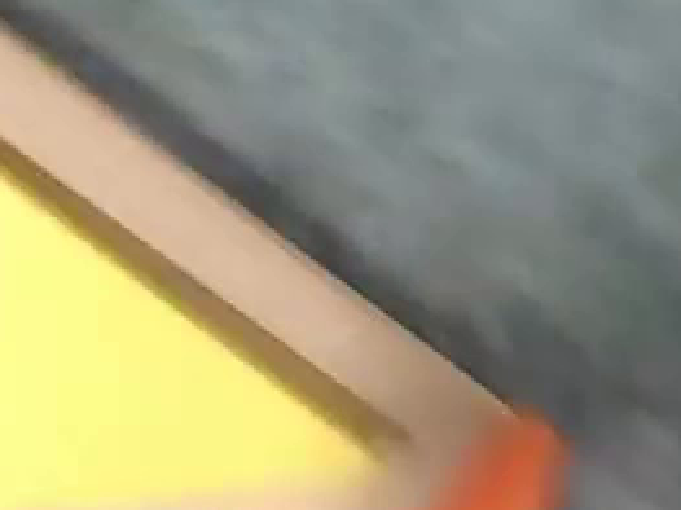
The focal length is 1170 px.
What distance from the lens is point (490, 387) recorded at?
17.2 centimetres

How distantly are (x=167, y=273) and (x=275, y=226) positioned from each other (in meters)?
0.017

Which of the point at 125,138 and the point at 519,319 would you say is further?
the point at 519,319

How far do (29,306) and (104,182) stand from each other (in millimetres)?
19

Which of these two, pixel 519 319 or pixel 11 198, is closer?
pixel 11 198

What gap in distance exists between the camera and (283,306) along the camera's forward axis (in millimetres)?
153

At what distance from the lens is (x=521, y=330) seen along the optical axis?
170 millimetres

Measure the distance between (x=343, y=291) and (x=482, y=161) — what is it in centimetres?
2.7

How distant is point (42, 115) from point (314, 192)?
38 mm

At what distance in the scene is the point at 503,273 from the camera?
6.59 inches

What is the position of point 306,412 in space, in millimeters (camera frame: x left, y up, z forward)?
(4, -21, 155)

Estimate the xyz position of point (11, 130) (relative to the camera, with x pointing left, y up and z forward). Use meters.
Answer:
(0.041, 0.015, 0.146)

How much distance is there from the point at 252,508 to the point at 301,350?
0.027 metres

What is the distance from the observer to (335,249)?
0.164m

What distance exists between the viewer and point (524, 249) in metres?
0.167

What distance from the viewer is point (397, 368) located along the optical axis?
15.6 cm

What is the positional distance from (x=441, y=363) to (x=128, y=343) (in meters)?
0.042

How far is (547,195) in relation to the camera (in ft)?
0.540

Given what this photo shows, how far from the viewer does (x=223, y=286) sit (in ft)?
0.498

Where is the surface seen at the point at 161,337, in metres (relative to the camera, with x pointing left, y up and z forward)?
(0.023, -0.011, 0.151)
